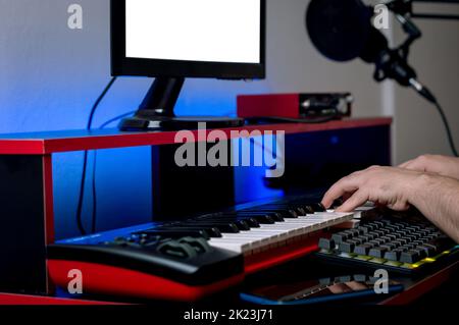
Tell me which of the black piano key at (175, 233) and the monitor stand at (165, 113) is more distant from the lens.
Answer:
The monitor stand is further.
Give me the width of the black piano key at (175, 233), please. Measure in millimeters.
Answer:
Around 10 mm, I'd say.
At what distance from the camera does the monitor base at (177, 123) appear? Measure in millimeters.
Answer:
Approximately 1648 mm.
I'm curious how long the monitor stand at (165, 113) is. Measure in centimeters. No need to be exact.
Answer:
I make the monitor stand at (165, 113) about 21 cm.
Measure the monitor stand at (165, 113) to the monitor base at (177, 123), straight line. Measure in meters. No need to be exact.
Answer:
0.09 m or so.
